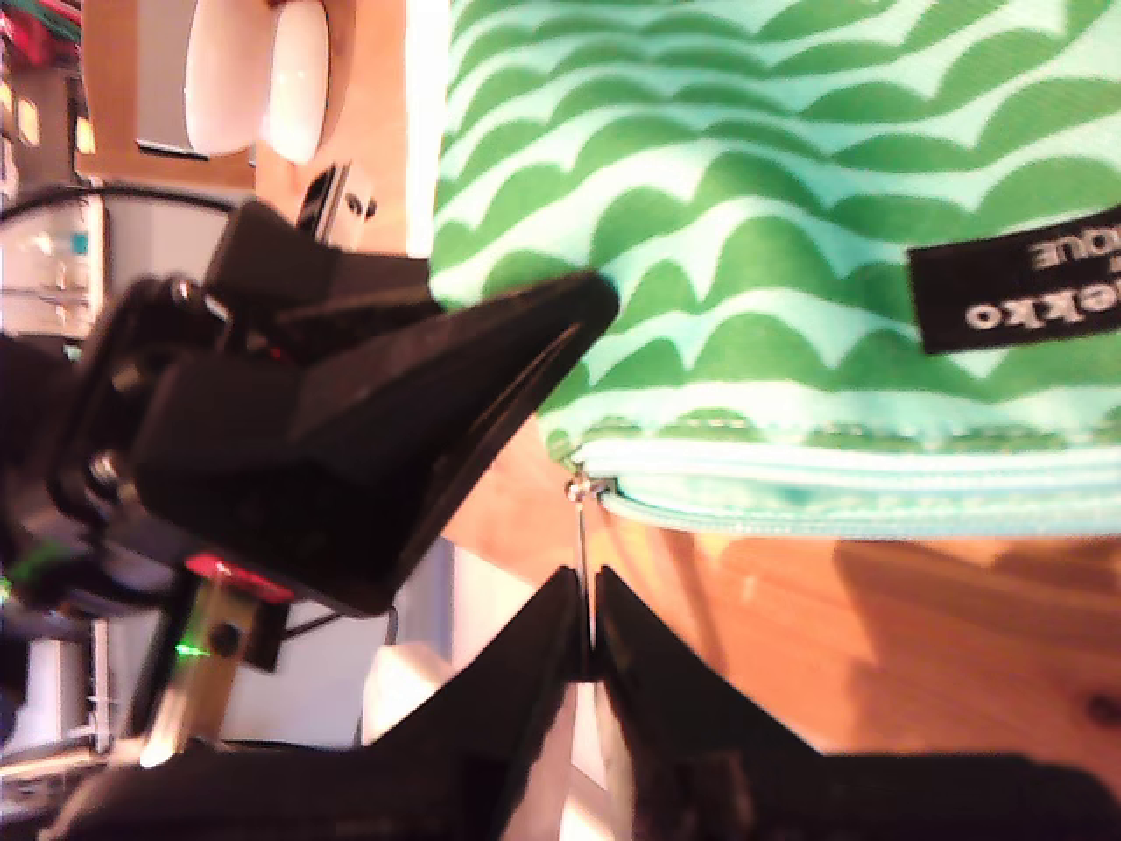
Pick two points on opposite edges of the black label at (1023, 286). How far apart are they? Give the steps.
True span ≈ 1.8 cm
Edges: (1012, 233), (1035, 342)
Span in pixels = √((1035 - 1012)² + (342 - 233)²) = 111 px
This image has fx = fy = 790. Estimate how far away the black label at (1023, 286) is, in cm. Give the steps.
Distance from the camera = focal length · true span / span in pixels = 790 · 1.8 / 111 = 12.8 cm
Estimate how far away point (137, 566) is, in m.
0.185
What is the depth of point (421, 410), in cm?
15.5
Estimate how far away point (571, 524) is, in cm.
29.5
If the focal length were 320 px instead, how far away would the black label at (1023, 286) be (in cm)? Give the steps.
Distance from the camera = focal length · true span / span in pixels = 320 · 1.8 / 111 = 5.2 cm
